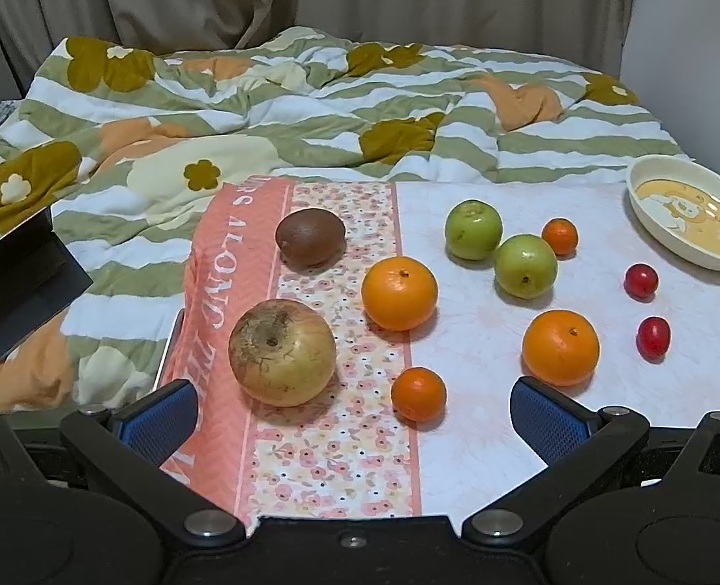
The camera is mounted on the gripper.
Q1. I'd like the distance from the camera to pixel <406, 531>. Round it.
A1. I'd say 6 cm.

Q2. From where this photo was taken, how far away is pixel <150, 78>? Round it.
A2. That's 97 cm.

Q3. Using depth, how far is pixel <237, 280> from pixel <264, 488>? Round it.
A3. approx 19 cm

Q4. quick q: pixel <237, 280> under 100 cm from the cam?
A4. yes

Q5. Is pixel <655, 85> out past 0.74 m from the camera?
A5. yes

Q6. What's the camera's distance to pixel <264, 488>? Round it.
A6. Estimated at 29 cm.

